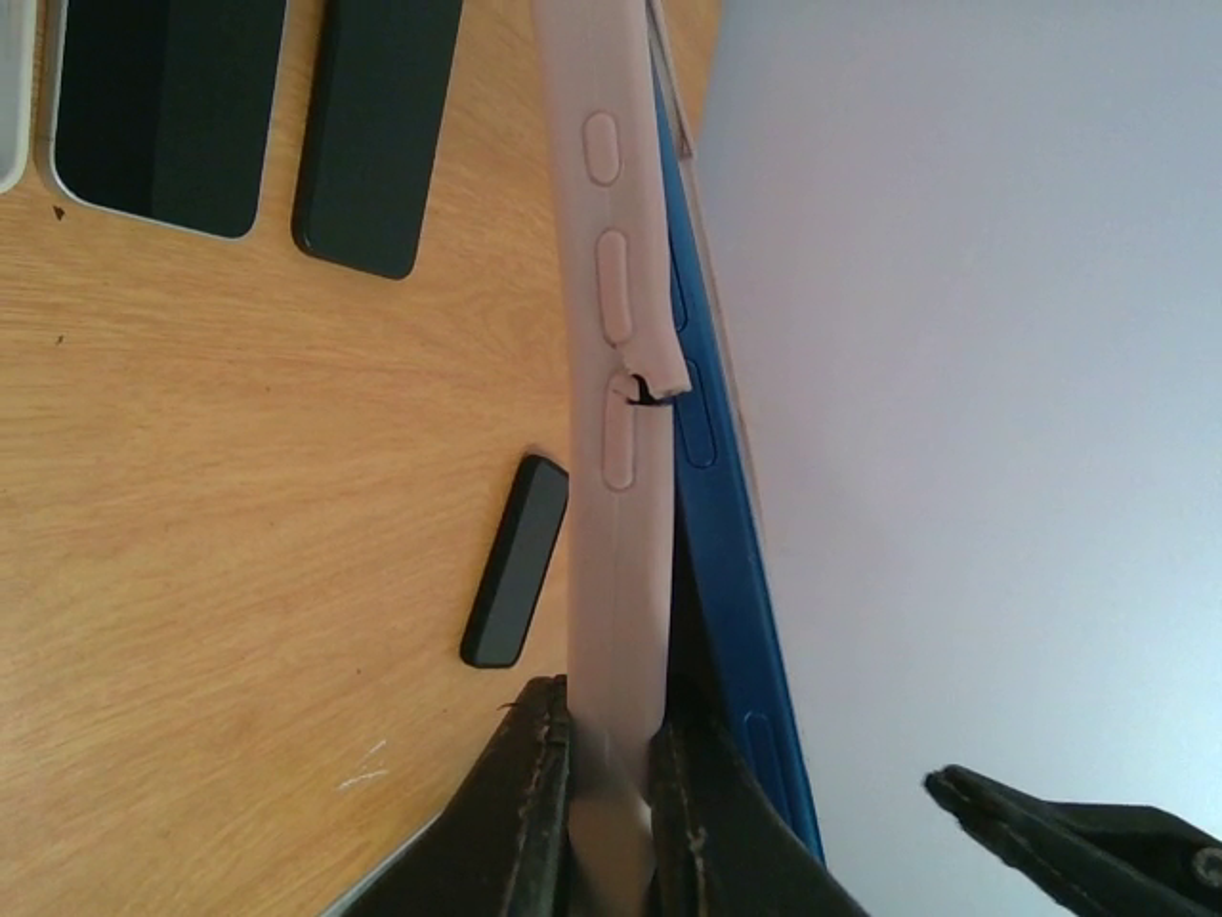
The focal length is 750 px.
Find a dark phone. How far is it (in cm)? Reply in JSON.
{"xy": [527, 533], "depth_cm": 52.4}
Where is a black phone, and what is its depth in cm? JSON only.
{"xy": [384, 52], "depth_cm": 31.0}
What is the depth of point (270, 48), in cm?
25.9
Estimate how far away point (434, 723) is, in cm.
48.2
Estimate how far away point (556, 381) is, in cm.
53.9
